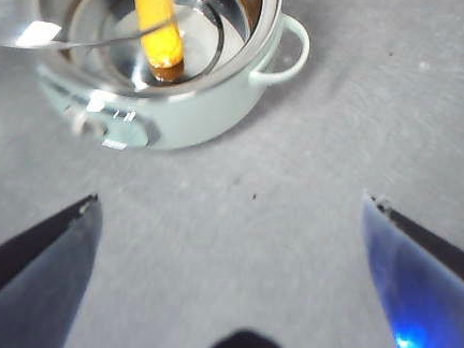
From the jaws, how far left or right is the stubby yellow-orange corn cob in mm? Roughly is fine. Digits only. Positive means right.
-78
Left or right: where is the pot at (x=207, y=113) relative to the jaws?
left
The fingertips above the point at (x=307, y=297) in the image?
yes
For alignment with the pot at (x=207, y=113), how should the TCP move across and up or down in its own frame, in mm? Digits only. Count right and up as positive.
-28, -84
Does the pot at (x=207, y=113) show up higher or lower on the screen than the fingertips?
higher
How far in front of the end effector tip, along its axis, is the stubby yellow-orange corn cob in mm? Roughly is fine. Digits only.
345
